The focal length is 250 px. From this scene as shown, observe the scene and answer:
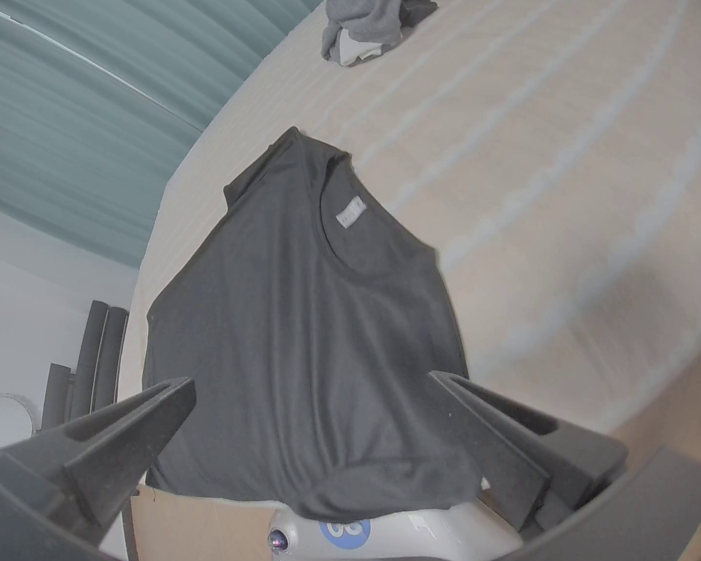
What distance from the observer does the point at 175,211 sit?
2.567ft

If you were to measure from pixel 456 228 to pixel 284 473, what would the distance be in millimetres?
265

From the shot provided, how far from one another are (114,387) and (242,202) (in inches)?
83.60

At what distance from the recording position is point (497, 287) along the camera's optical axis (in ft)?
0.54

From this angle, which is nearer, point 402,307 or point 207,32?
point 402,307

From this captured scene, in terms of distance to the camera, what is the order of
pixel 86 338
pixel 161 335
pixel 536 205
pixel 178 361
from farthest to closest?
pixel 86 338 > pixel 161 335 > pixel 178 361 > pixel 536 205

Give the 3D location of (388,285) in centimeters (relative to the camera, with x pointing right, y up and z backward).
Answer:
(3.2, -0.4, -20.9)

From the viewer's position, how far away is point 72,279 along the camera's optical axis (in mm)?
1408

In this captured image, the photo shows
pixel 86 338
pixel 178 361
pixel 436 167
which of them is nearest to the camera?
pixel 436 167

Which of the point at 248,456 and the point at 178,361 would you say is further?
the point at 178,361

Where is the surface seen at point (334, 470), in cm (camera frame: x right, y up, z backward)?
(-0.8, -15.5, -18.3)

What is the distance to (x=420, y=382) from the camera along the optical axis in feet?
0.56

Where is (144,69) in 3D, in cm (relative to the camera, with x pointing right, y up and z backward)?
(-110.5, 117.0, -81.1)

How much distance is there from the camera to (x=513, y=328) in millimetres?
152

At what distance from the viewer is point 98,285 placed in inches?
64.14

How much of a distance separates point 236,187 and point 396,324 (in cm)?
36.2

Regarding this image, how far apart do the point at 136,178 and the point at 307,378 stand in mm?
2032

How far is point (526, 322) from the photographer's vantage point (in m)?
0.15

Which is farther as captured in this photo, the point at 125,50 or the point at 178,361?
the point at 125,50

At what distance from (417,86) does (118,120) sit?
1823mm

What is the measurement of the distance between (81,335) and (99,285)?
51.2 cm

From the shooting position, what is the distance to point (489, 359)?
0.510 feet

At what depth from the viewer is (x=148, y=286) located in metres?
0.68
